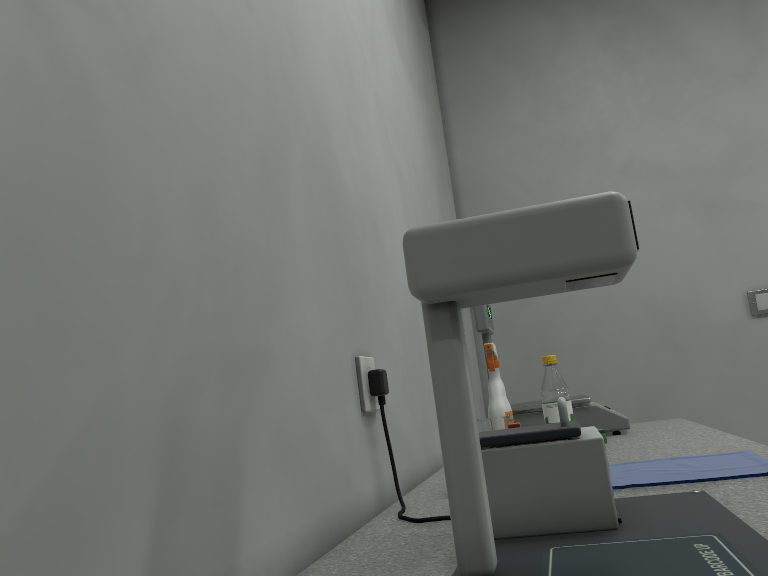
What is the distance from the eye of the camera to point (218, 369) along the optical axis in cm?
63.2

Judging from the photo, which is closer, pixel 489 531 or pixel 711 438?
pixel 489 531

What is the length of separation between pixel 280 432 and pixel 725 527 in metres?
0.43

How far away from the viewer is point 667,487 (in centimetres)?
95.1

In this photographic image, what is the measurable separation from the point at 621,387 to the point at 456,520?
6.953ft

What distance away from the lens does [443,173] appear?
2572 mm

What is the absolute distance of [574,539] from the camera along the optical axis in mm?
662

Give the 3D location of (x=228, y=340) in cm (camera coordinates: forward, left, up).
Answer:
(66.1, 14.4, -4.9)

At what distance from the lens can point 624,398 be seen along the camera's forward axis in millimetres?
2524

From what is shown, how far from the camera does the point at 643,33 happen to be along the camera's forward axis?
2667mm

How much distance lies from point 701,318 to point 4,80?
97.51 inches

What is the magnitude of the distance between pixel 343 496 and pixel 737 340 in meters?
2.01

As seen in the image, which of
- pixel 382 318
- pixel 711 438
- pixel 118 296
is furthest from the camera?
pixel 711 438

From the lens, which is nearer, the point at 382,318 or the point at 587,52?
the point at 382,318

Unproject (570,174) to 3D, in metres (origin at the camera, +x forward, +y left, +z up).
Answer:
(2.667, -0.699, 0.425)

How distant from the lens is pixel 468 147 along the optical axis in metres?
2.77

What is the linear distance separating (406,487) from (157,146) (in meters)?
0.84

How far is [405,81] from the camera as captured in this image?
202.5cm

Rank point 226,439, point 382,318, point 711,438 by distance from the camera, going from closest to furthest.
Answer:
point 226,439
point 382,318
point 711,438

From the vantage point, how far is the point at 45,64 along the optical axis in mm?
465

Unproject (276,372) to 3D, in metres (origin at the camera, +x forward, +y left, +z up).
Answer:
(0.760, 0.115, -0.090)

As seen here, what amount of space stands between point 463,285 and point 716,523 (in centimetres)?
34.1

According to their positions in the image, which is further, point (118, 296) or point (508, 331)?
point (508, 331)
